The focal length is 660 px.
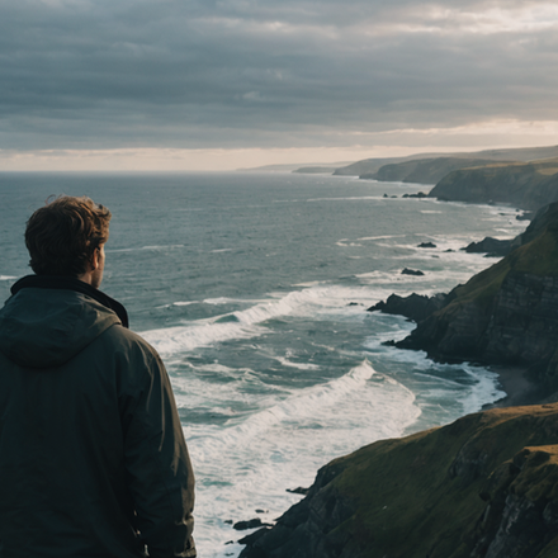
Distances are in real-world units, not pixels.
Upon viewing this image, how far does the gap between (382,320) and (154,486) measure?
70.7m

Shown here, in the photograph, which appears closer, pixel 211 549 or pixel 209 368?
pixel 211 549

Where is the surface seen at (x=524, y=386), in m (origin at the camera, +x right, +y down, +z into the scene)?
(19.50, 8.54, 53.59)

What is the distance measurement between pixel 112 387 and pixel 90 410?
0.60 feet

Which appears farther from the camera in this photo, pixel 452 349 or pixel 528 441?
pixel 452 349

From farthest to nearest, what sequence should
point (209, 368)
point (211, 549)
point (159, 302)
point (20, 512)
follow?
point (159, 302) → point (209, 368) → point (211, 549) → point (20, 512)

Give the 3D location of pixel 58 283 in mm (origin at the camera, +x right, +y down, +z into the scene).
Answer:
(-1394, 30, 4085)

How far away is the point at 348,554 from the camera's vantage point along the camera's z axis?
27431 millimetres

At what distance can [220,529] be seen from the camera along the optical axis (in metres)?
32.7

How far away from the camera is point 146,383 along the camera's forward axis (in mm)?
3932

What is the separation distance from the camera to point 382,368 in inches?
2247

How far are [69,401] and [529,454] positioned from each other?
20275mm

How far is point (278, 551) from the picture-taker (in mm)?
30129

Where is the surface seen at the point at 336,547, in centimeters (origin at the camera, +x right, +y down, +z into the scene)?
(242, 1139, 2830)

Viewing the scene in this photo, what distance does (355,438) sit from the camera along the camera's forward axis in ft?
141

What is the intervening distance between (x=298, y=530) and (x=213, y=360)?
28.8m

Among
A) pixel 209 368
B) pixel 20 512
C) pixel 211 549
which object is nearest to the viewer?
pixel 20 512

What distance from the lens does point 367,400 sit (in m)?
49.9

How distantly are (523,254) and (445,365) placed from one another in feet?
46.7

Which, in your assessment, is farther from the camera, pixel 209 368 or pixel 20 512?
pixel 209 368

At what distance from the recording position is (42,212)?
4.12 m

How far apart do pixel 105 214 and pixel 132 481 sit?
172 cm

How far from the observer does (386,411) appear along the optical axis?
1871 inches
